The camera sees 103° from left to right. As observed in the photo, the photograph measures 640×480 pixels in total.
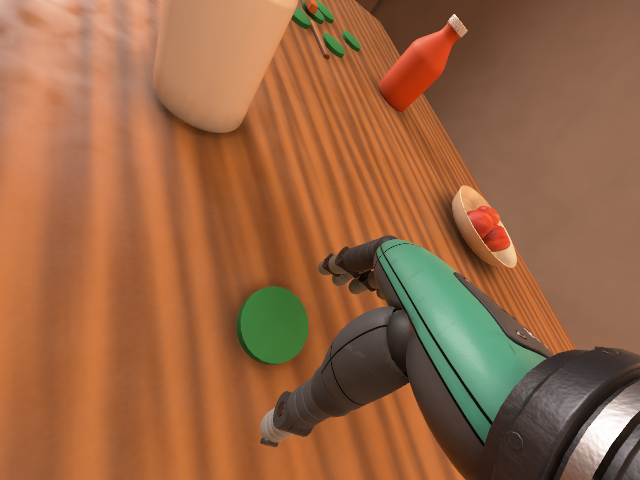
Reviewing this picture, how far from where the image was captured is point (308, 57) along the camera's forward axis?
548 mm

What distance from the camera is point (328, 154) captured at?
0.425m

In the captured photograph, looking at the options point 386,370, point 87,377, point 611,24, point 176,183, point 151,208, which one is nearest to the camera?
point 386,370

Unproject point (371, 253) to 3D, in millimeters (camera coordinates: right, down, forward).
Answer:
(30, 8, 147)

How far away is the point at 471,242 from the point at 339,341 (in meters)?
0.550

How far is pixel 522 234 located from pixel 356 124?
2042mm

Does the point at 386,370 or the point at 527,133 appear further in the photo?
the point at 527,133

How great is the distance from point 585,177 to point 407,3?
2.312 meters

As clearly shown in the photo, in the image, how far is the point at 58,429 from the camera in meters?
0.141

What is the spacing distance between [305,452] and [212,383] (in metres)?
0.096

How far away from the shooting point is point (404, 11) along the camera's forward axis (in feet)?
8.456

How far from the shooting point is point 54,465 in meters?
0.135

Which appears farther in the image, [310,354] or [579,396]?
[310,354]

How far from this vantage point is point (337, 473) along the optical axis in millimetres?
215

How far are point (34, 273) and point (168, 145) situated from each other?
15.4 cm

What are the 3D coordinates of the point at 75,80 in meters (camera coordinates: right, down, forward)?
(-0.223, -0.145, 0.232)

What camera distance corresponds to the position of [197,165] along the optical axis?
26.8cm

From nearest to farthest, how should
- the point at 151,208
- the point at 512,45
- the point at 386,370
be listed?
the point at 386,370 → the point at 151,208 → the point at 512,45

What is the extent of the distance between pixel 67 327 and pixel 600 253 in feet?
8.099

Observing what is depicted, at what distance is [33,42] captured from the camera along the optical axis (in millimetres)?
225

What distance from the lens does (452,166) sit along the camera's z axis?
824 millimetres

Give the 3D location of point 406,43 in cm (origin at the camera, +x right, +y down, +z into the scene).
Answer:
(87.6, -198.9, 257.8)

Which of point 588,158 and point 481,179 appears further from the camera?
point 481,179
